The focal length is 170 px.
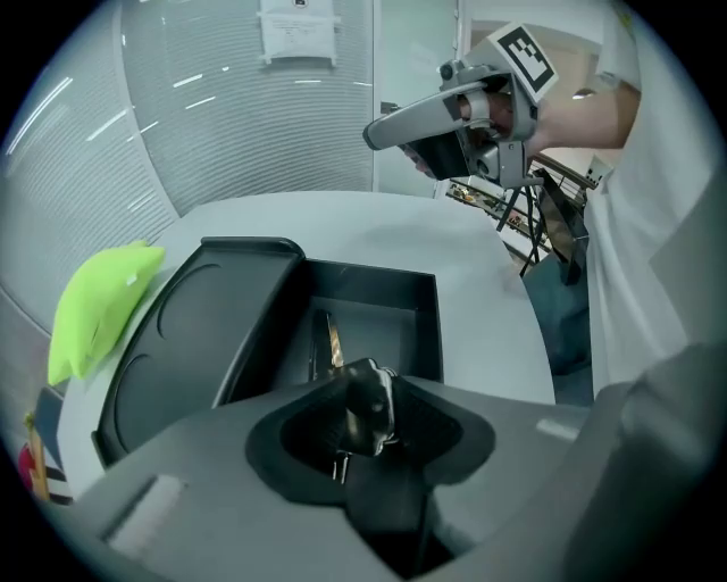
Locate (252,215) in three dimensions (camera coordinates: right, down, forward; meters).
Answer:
(-0.267, -0.181, 0.342)

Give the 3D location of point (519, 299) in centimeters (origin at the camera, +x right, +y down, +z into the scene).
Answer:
(20.9, 1.0, 18.6)

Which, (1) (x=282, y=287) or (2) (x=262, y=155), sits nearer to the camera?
(1) (x=282, y=287)

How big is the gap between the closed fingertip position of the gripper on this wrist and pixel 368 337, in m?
0.05

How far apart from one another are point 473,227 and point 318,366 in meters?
0.35

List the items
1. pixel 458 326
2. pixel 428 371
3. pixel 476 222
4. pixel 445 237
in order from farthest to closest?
pixel 476 222, pixel 445 237, pixel 458 326, pixel 428 371

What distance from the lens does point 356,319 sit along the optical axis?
0.554 ft

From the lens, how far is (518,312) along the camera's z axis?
0.17 meters

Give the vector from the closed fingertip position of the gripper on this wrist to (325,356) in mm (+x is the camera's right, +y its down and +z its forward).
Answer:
(-44, 3, 34)

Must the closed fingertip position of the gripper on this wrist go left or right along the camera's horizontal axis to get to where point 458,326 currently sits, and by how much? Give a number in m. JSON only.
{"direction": "right", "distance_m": 0.091}

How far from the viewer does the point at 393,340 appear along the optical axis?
0.15m

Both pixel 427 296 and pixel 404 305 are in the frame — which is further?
pixel 404 305

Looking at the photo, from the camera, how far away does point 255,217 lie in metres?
0.33

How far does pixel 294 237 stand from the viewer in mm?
275

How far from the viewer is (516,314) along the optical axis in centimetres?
17.3

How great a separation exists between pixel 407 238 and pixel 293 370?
241 mm

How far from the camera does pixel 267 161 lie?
1.902 ft

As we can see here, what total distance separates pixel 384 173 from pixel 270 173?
74.6 cm

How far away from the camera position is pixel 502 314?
0.17 m

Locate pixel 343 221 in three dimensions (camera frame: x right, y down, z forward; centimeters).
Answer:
(-4.1, -13.2, 30.2)

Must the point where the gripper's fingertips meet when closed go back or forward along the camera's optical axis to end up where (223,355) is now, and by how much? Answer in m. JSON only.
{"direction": "back", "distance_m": 0.026}

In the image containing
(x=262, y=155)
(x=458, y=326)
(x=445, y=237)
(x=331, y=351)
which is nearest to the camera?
(x=331, y=351)

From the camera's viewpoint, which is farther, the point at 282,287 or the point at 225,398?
the point at 282,287

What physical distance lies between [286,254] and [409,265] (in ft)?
0.51

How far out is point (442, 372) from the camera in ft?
0.30

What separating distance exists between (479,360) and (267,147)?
3.115 ft

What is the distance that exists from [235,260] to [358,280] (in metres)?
0.12
